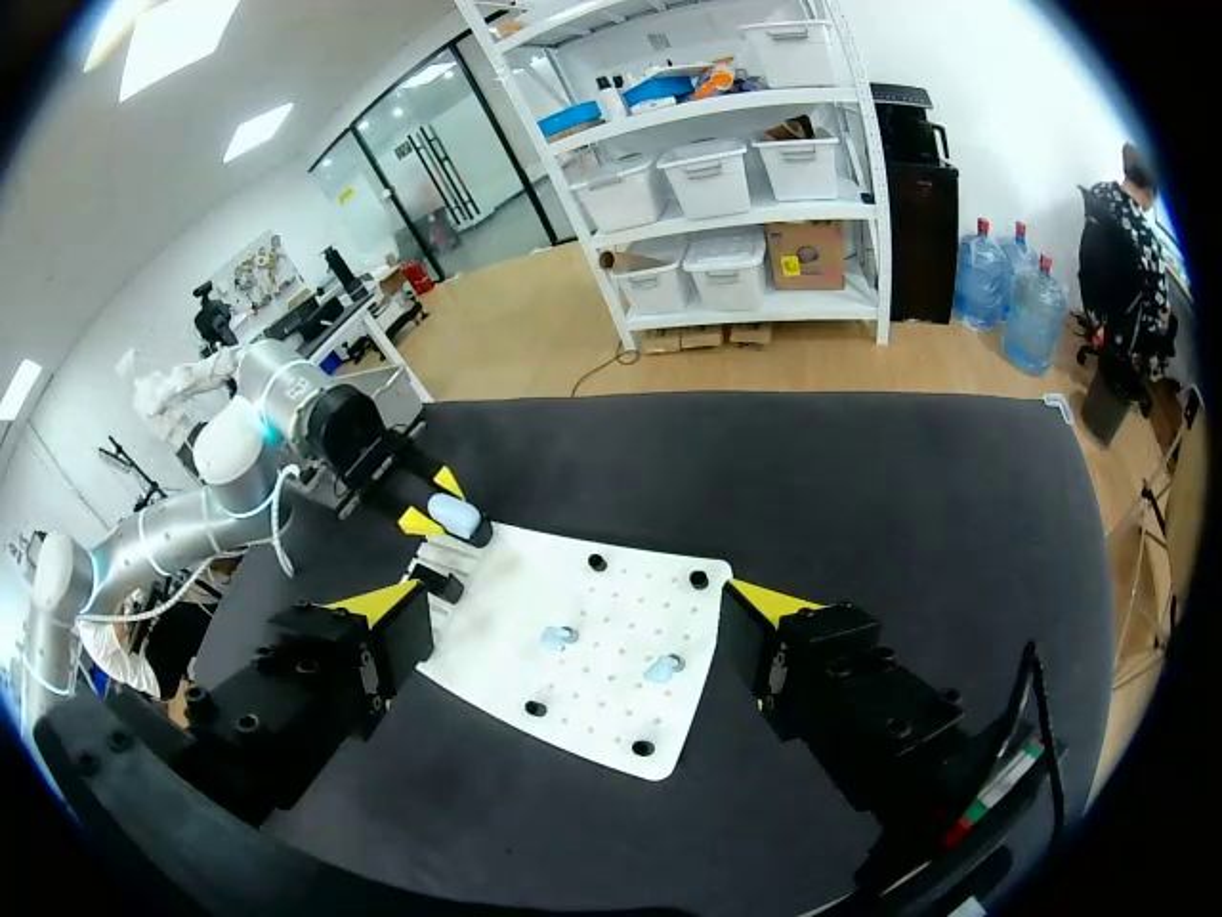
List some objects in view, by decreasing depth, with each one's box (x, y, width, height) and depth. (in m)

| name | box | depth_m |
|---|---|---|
| cardboard box | [640, 329, 42, 26] | 1.751 |
| cardboard box | [680, 325, 44, 25] | 1.630 |
| white plastic storage bin | [613, 235, 82, 80] | 1.543 |
| cardboard box | [729, 323, 44, 23] | 1.508 |
| white plastic storage bin | [684, 227, 82, 84] | 1.317 |
| cardboard box | [766, 222, 78, 68] | 1.269 |
| white metal shelf | [626, 275, 252, 57] | 1.245 |
| white plastic storage bin | [571, 153, 93, 78] | 1.228 |
| white plastic storage bin | [657, 139, 93, 79] | 1.050 |
| white plastic storage bin | [752, 130, 88, 71] | 0.961 |
| white metal shelf | [590, 178, 286, 70] | 0.959 |
| white perforated board | [418, 523, 313, 258] | 0.253 |

